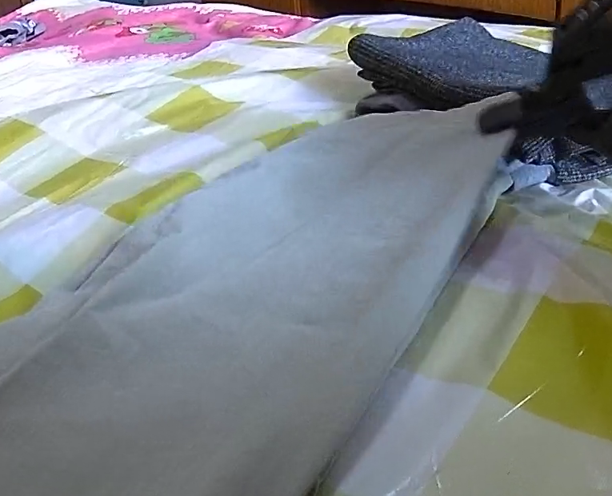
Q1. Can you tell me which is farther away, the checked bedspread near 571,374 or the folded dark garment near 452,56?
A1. the folded dark garment

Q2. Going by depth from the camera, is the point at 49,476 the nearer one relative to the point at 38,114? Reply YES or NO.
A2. YES

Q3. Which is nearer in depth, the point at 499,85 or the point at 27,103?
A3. the point at 499,85

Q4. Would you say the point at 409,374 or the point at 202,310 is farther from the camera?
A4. the point at 202,310

